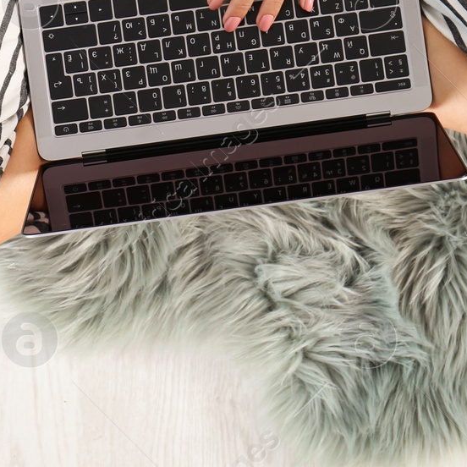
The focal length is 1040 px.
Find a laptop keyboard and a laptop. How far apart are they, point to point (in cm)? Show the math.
Laptop keyboard: pixel (222, 63), depth ≈ 76.9 cm
Laptop: pixel (203, 78), depth ≈ 77.0 cm
Gap in the image plane ≈ 1.8 cm
Depth gap = 77.0 − 76.9 = 0.1 cm
Total distance = √(gap in the image plane² + depth gap²) = √(1.8² + 0.1²) = 1.8 cm
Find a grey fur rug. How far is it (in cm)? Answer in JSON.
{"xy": [430, 258], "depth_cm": 95.2}
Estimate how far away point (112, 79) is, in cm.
76.9
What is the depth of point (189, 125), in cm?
77.0
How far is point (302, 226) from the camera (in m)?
0.958
